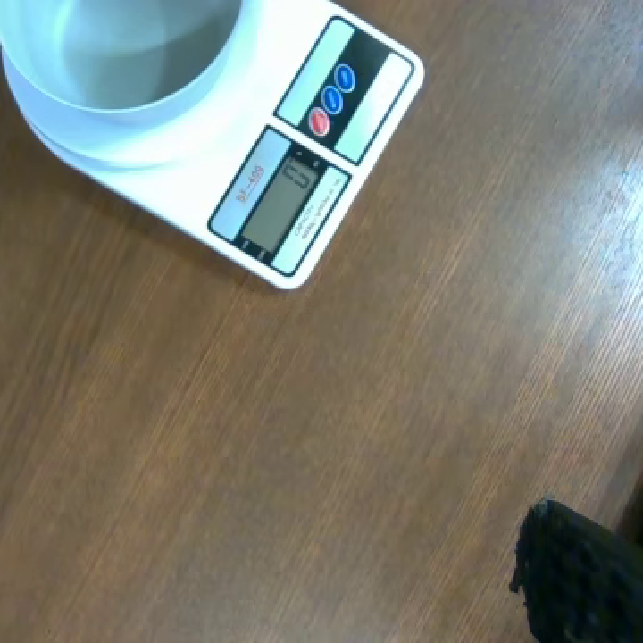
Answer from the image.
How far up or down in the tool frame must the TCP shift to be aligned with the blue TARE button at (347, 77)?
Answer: It's 5.2 centimeters up in the gripper's frame.
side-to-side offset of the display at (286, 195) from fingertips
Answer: From here, 1.6 centimeters to the right.
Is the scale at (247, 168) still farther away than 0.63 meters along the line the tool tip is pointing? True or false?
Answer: False.
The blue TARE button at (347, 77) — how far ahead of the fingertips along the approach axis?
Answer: Approx. 28.2 centimeters.
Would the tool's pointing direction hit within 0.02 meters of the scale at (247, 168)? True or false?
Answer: True.
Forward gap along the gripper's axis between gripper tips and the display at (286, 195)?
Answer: Around 25.0 centimeters forward.
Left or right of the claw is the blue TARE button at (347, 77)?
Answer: right
